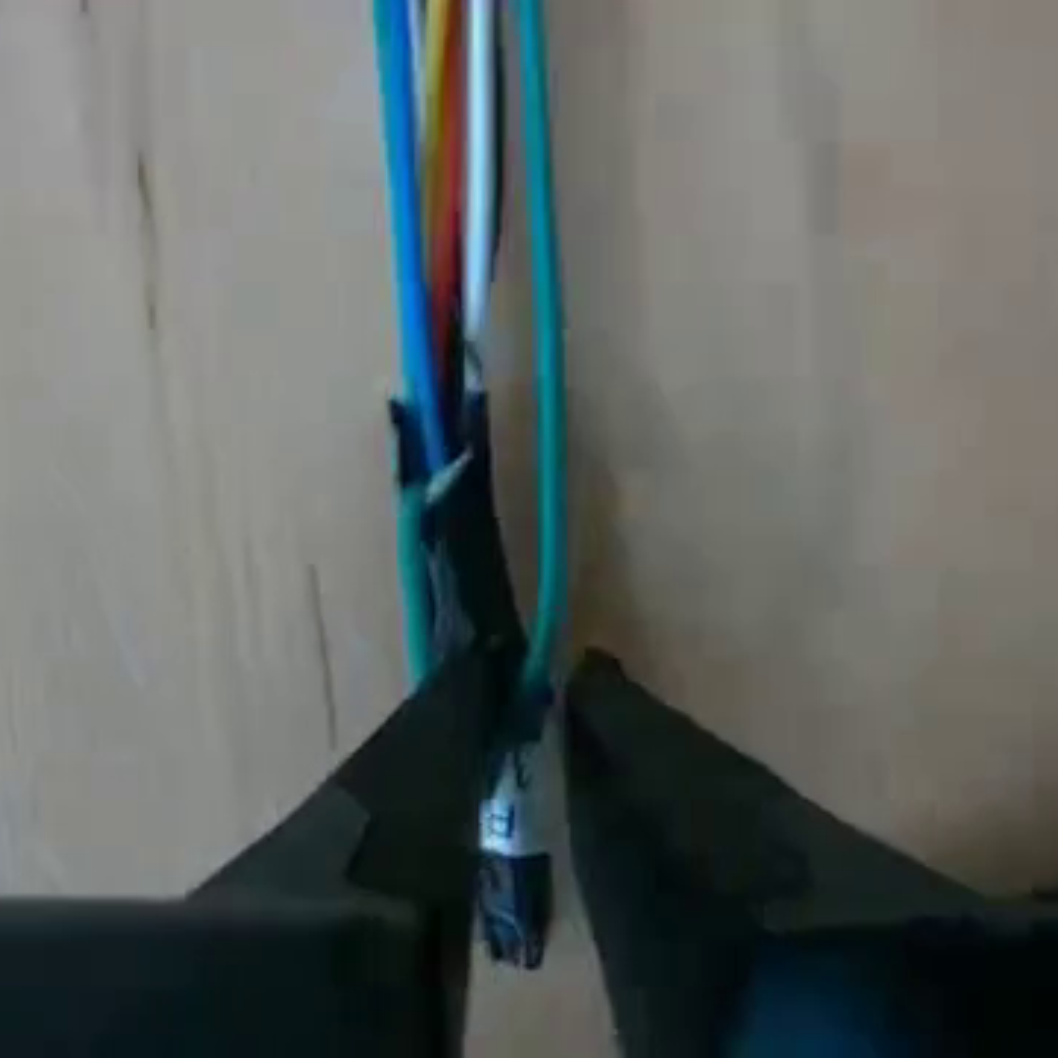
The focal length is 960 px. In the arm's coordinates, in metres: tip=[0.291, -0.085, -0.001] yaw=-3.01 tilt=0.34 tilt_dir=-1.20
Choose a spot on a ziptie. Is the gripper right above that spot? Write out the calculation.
Ziptie: at (465, 559)
Going straight down, the gripper lands at: (516, 703)
Error right in the image ≈ -0.005 m
Error up in the image ≈ 0.017 m
Image right, in the arm's axes = (cos(yaw), sin(yaw)) = (cos(-3.01), sin(-3.01)) = (-0.991, -0.131)
Image up, in the arm's axes = (-sin(yaw), cos(yaw)) = (0.131, -0.991)
Move = error right * image right + error up * image up = -0.005 * (-0.991, -0.131) + 0.017 * (0.131, -0.991) = (0.007, -0.016) m
Target = tip + move = (0.291, -0.085) + (0.007, -0.016) = (0.298, -0.101) m
Distance to move = sqrt(0.007^2 + (-0.016)^2) = 0.017 m
Lined up (within 0.02 m)? 0.017 < 0.02, so yes
